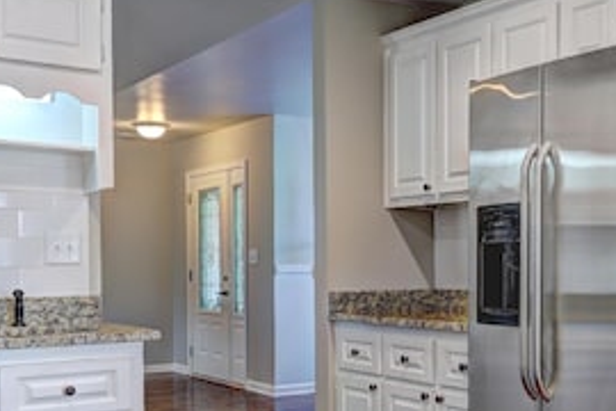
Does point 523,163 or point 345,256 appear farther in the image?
point 345,256

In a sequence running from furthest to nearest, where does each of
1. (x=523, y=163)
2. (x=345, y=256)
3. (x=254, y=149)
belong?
(x=254, y=149) > (x=345, y=256) > (x=523, y=163)

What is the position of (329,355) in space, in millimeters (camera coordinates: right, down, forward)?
(107, 714, 4071)

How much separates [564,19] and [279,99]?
13.0 feet

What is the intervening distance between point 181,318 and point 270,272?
6.28 feet

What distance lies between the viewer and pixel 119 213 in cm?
901

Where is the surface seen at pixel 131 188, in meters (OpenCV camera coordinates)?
(-1.75, -0.15, 9.11)

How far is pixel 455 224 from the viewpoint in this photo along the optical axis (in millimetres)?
4250

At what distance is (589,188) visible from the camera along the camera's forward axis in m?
2.53

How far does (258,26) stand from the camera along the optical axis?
500cm

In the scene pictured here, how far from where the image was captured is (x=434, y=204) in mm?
3963

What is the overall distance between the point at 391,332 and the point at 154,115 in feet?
15.7

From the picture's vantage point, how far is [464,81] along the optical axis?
377 centimetres

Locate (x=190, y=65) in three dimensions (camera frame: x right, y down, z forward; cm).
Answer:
(-75, -91, 592)

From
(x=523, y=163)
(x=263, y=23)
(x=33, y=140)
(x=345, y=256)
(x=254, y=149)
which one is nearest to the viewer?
(x=523, y=163)

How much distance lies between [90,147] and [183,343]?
19.5ft

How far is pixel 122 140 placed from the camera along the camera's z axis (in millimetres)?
9178

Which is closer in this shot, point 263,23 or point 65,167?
point 65,167

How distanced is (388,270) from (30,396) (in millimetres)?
1896

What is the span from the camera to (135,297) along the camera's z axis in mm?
9048

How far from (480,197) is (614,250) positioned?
72 cm

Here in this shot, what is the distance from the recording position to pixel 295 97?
6.96 metres
